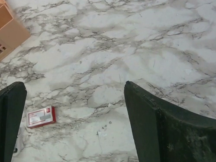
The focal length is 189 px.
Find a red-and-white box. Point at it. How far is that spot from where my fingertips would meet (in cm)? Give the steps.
Where the fingertips would meet: at (74, 85), depth ≈ 14.9 cm
Red-and-white box: at (41, 116), depth ≈ 43.9 cm
Ahead = object depth − fingertip depth = 43.9 − 14.9 = 29.0 cm
Right of the fingertips ≈ -8.7 cm
Down from the fingertips ≈ 11.1 cm
Distance = √(ahead² + right² + down²) = √(29.0² + (-8.7)² + 11.1²) = 32.2 cm
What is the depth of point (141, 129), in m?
0.107
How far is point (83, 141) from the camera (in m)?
0.399
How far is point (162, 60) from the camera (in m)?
0.417
